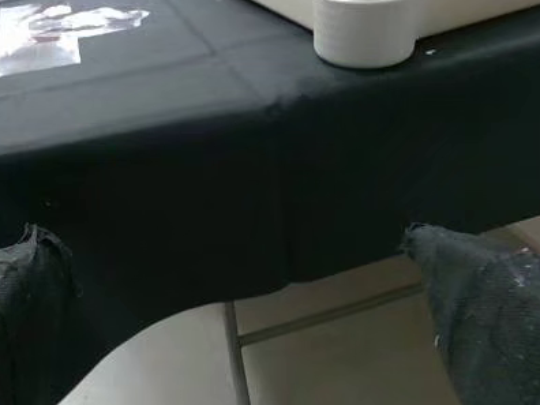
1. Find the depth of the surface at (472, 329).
Around 8.9 cm.
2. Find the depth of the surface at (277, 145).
Around 27.8 cm.
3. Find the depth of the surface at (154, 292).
Around 28.8 cm.
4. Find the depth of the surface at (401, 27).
Around 29.8 cm.
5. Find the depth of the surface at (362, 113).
Around 28.7 cm.
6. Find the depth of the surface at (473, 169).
Around 32.2 cm.
